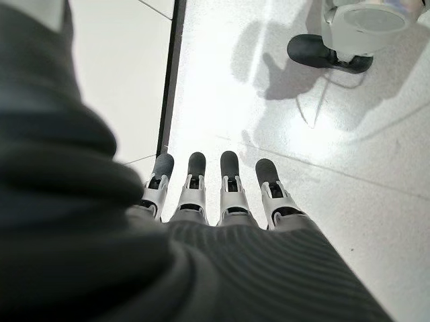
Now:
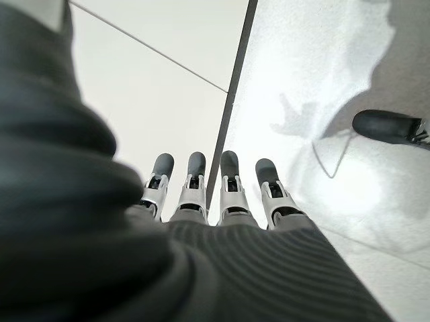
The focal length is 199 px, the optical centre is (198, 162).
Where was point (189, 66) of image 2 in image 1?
out of view
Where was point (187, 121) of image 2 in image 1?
[121, 48]
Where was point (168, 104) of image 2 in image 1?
[95, 26]
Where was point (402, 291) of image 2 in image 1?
[320, 194]
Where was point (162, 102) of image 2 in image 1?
[86, 23]
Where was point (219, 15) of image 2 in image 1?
out of view
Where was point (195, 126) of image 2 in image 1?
[132, 54]
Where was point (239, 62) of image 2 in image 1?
out of view
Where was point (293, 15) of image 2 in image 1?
out of view
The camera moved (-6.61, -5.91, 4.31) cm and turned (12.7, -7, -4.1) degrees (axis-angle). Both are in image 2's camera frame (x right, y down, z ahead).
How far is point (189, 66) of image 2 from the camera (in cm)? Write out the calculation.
In image 1: out of view, so can't triangulate
Depth ~ 38.3 cm
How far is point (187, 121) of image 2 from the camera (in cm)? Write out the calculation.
In image 1: (121, 48)
Lens distortion: small
Without the rotation = (121, 48) rotated by (-12.7, 7, 4.1) degrees = (159, 100)
Disparity in x = 159 - 187 = -28 px
Pixels from centre = 159 - 198 = -39 px
Depth = (focal length * move right - pixels from centre * move ahead) / disparity = (199 * (-6.61) - (-39) * 4.31) / (-28) = (-1315.39 - (-168.09)) / (-28) = -1147.3 / (-28) = 41.0 cm
